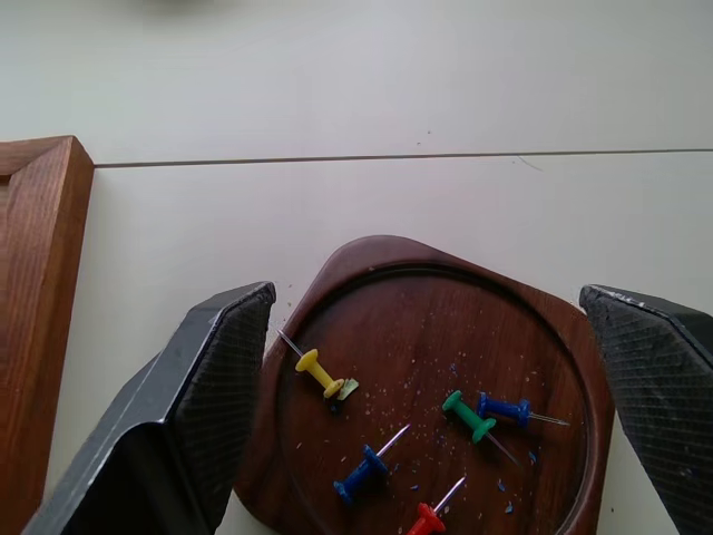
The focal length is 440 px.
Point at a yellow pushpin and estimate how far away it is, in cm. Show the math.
Pixel: (308, 362)
Opposite edges: (277, 331), (338, 392)
Apparent span = √((338 - 277)² + (392 - 331)²) = 86 px
True span ≈ 2.8 cm
Depth = focal length × true span / apparent span = 440 × 2.8 / 86 = 14.3 cm
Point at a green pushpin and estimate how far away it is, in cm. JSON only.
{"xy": [481, 426], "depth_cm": 13.7}
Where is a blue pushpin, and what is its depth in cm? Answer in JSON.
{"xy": [372, 465], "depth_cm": 13.0}
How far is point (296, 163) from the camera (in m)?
0.187
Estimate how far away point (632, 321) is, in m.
0.081
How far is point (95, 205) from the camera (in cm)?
16.7
